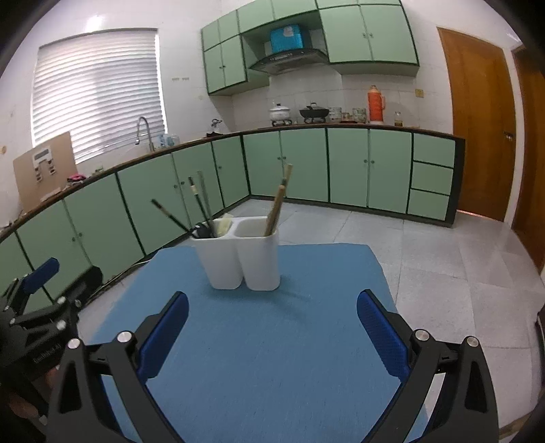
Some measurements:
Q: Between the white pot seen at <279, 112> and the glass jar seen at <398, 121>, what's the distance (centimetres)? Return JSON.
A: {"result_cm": 116.6}
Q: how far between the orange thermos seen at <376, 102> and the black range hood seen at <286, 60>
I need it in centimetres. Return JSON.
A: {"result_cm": 94.4}
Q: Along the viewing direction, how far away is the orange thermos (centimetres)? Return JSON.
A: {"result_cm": 126.2}
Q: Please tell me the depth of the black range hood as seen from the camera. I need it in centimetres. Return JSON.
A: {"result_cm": 149.4}
